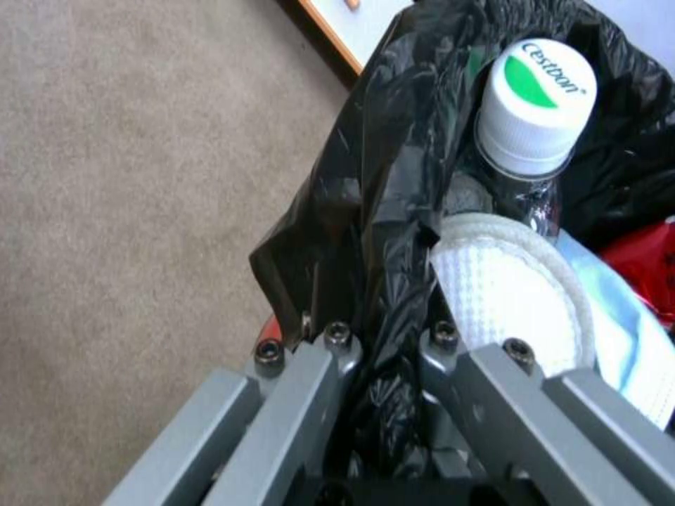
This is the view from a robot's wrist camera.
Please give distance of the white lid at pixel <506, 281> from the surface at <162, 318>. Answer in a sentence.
The estimated distance from the surface at <162, 318> to the white lid at pixel <506, 281> is 55.2 cm.

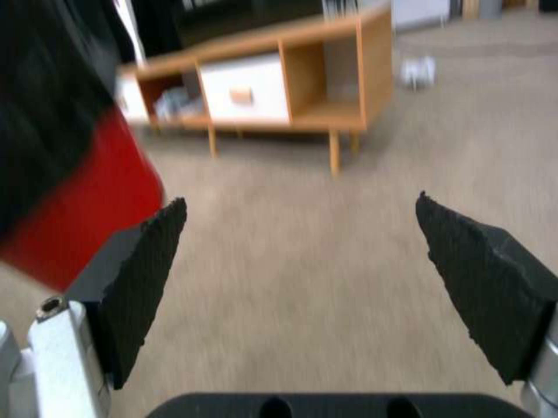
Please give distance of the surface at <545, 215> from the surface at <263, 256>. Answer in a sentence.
The estimated distance from the surface at <263, 256> to the surface at <545, 215> is 73.7 cm.

